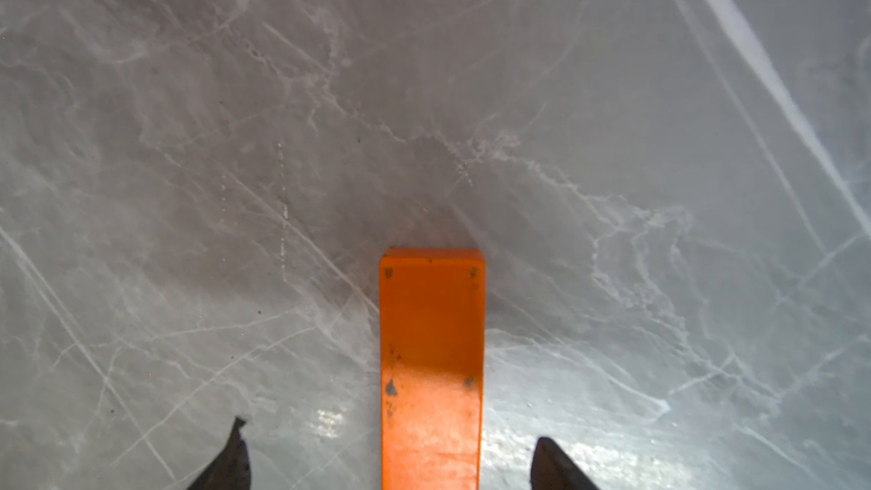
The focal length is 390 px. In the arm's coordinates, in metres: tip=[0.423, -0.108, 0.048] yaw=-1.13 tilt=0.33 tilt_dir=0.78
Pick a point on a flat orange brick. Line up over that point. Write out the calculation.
Flat orange brick: pixel (431, 404)
Spot straight below the gripper: (400, 419)
Offset right in the image ≈ 0.009 m
Offset up in the image ≈ 0.005 m
Image right, in the arm's axes = (cos(yaw), sin(yaw)) = (cos(-1.13), sin(-1.13)) = (0.427, -0.904)
Image up, in the arm's axes = (-sin(yaw), cos(yaw)) = (0.904, 0.427)
Move = offset right * image right + offset up * image up = 0.009 * (0.427, -0.904) + 0.005 * (0.904, 0.427) = (0.008, -0.006) m
Goal = tip + move = (0.423, -0.108) + (0.008, -0.006) = (0.431, -0.114) m
Length of the move = sqrt(0.008^2 + (-0.006)^2) = 0.010 m
Lined up before moving (within 0.02 m)? 0.010 < 0.02, so yes
